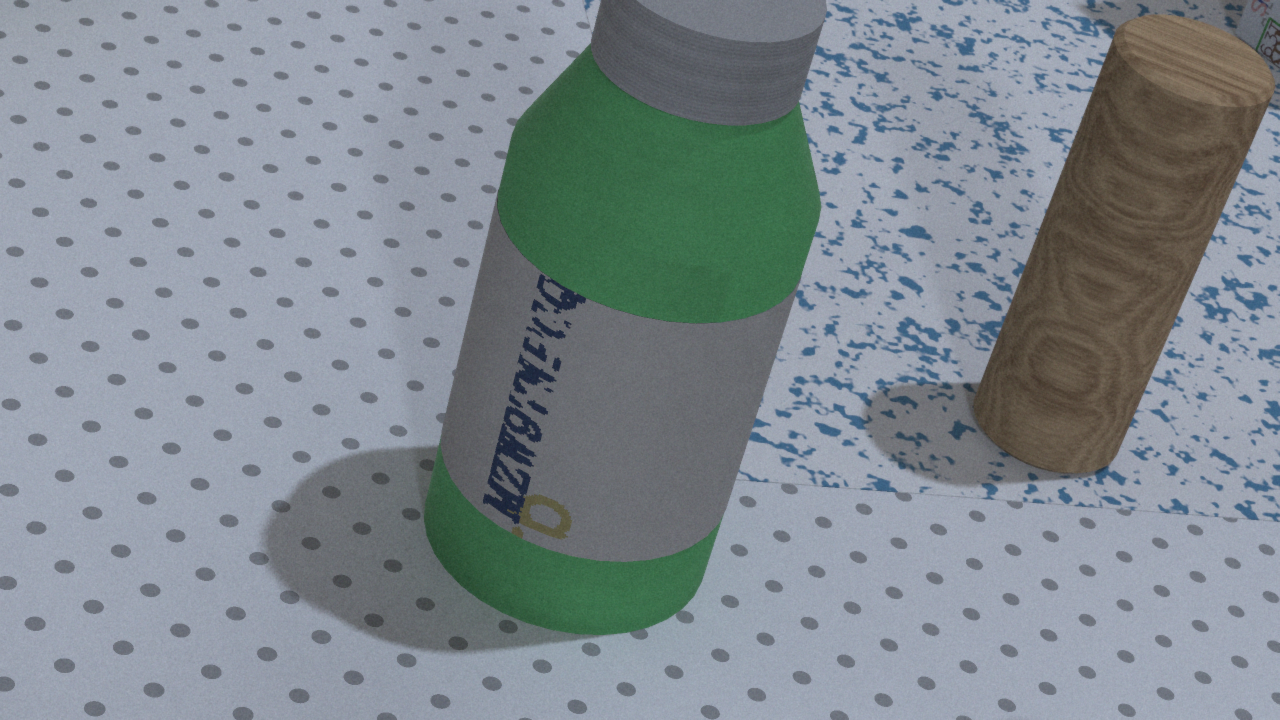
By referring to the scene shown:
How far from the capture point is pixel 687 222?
1.146ft

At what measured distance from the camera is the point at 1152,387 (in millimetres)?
480

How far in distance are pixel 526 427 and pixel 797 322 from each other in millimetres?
109

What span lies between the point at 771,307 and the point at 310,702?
86 millimetres

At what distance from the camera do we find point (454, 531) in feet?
1.282

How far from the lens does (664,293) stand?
0.353 metres

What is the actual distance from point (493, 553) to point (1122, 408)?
4.78 inches

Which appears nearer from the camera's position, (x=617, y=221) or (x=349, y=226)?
(x=617, y=221)

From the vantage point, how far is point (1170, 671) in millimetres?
415

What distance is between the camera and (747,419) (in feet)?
1.248

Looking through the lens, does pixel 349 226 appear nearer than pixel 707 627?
No

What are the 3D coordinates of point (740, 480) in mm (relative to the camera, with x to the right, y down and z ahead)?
(17, 20, 430)

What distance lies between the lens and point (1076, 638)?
41.7 centimetres

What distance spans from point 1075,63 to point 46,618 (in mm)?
295

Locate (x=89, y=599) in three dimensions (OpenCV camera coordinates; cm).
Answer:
(-7.9, 3.4, 37.3)

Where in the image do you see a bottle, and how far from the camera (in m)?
[628,314], 0.356 m

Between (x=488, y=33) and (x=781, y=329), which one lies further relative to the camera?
(x=488, y=33)

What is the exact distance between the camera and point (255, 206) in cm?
46.1
